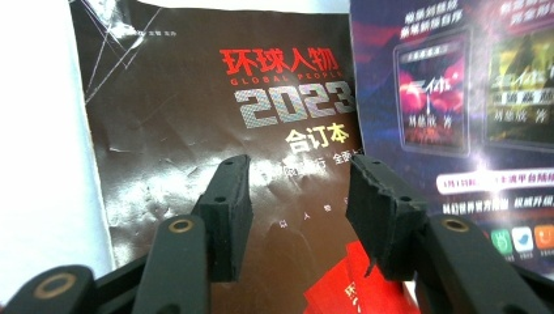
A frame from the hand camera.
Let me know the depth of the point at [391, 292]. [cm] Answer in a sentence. Relative to the camera, the point at [391, 292] sits at a depth of 13.3 centimeters.
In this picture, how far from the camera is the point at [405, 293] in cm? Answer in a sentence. Along the camera's viewing axis, the point at [405, 293] is 13.5 centimeters out.
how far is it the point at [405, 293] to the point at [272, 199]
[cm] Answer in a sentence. A straight line from the point at [405, 293] to the point at [272, 199] would be 7.9 centimeters long.
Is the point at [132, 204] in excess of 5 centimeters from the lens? yes
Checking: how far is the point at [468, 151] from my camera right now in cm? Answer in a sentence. The scene depth at the point at [468, 151] is 13.5 centimeters.
